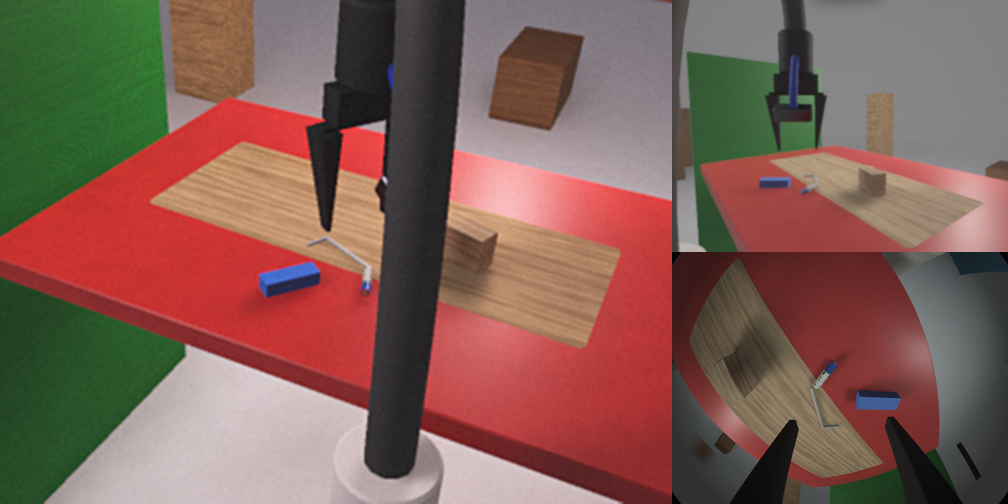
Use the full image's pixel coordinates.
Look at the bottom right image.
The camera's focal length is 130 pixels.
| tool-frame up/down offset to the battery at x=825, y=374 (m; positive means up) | +0.009 |
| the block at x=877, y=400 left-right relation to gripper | right |
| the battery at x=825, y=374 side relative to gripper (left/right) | left |
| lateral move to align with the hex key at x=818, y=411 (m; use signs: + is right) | -0.034 |
